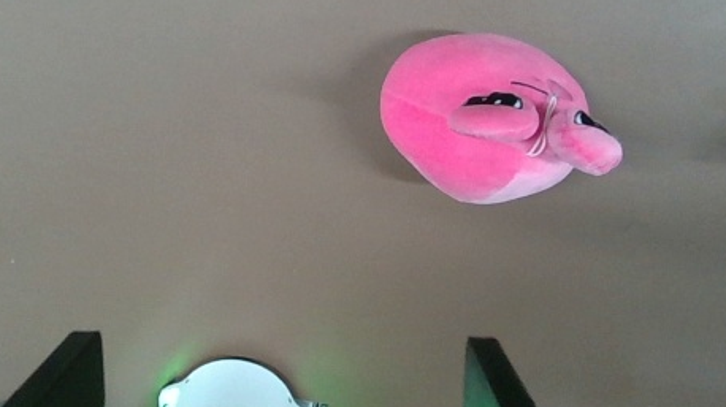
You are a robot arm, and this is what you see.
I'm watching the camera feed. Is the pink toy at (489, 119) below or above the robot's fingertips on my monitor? above
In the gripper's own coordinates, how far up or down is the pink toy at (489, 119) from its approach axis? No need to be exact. up 6 cm
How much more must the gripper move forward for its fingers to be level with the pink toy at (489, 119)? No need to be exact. about 27 cm
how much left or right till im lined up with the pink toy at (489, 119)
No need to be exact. right 13 cm
